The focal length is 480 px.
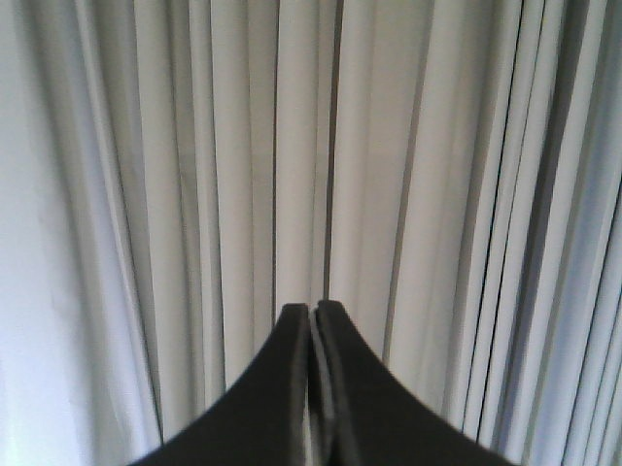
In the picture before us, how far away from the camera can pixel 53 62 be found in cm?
77.7

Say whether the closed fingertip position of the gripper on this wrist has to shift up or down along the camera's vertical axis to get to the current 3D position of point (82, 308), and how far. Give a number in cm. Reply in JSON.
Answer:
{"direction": "down", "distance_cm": 13.2}

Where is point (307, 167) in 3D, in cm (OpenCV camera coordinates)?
(-0.8, -9.4, 87.9)

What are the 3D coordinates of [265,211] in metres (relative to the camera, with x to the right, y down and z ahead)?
(-0.091, -0.015, 0.946)

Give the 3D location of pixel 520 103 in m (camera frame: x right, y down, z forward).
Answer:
(0.358, -0.200, 0.836)

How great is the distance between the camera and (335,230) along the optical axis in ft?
2.972

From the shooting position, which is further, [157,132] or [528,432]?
[528,432]

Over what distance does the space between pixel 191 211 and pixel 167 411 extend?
1.455ft

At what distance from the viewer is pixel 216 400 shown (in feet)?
3.425

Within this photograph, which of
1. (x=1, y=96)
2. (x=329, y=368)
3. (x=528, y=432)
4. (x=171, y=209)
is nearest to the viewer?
(x=329, y=368)

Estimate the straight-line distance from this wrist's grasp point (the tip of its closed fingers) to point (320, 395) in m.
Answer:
0.029

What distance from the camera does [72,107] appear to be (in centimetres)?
81.4

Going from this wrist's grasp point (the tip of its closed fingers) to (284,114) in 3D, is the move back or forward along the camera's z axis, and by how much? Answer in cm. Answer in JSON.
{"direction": "forward", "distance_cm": 71.4}

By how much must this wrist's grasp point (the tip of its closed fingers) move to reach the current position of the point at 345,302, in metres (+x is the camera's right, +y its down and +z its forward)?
(0.066, 0.136, 0.835)

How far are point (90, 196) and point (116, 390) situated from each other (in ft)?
1.314

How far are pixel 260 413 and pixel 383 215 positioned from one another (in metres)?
0.882

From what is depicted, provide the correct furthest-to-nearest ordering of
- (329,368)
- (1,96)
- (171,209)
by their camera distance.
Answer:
(171,209) → (1,96) → (329,368)

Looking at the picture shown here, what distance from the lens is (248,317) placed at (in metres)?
0.969

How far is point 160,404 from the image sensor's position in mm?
1039

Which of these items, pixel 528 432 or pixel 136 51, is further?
pixel 528 432

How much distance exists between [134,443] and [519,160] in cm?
97.1

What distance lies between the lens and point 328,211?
942 millimetres

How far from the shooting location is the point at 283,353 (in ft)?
0.292

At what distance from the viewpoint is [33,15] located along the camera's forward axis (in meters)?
0.745

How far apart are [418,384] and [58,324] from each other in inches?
28.53

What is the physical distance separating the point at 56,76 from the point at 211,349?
581 millimetres
